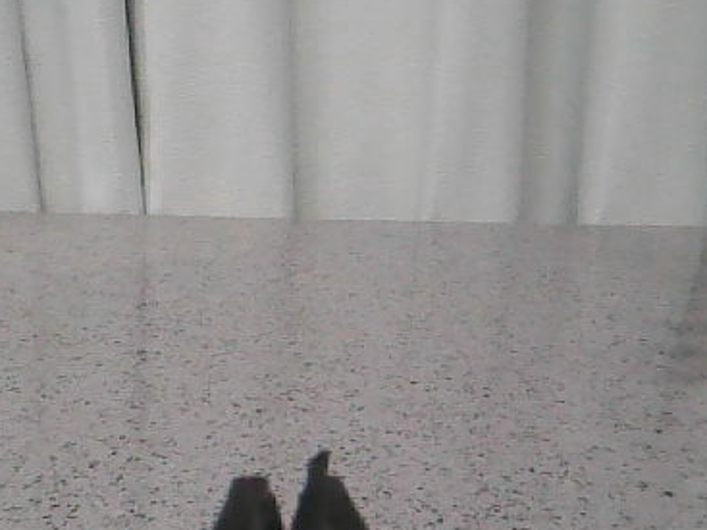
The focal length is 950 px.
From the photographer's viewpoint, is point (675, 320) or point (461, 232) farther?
point (461, 232)

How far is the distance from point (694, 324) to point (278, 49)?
1.033 feet

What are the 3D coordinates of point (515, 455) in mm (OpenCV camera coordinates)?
(59, 70, 355)

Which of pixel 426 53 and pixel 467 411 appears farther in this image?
pixel 426 53

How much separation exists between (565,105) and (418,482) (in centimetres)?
40.8

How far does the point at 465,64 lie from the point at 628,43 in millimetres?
109

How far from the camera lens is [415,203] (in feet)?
2.229

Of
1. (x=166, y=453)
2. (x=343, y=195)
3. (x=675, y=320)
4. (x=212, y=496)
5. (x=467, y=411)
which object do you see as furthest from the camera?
(x=343, y=195)

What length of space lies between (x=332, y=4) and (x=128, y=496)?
0.425 meters

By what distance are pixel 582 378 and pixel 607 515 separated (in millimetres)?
111

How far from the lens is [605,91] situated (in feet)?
2.146

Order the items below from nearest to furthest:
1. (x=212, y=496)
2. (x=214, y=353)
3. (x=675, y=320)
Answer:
(x=212, y=496), (x=214, y=353), (x=675, y=320)

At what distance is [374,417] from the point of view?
15.01 inches

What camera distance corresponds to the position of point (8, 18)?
2.001 ft

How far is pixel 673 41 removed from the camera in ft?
2.145

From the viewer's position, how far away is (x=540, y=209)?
27.30 inches

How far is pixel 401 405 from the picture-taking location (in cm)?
39.2

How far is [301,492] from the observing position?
105 millimetres

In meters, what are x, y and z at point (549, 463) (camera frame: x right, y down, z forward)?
(0.071, 0.072, 0.352)

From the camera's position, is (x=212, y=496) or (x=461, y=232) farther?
(x=461, y=232)

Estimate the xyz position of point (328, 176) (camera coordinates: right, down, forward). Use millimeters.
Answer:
(-18, -64, 684)

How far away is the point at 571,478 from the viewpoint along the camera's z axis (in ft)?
1.122

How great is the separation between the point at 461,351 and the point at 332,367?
6.5 centimetres
